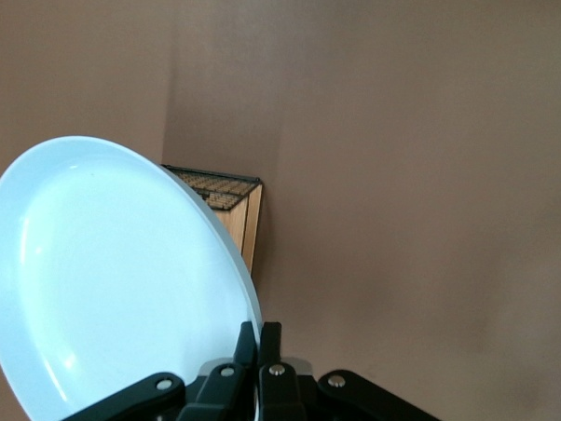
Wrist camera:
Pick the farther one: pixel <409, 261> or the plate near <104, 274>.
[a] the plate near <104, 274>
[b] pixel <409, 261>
b
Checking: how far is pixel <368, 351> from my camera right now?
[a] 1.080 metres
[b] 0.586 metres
b
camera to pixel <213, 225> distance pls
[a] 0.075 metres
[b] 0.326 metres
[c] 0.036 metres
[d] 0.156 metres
d
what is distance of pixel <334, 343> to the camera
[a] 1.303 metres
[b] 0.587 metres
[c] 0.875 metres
b
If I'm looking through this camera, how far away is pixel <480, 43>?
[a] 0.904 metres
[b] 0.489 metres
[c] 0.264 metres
b
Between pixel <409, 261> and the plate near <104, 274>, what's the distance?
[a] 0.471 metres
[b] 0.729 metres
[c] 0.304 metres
a
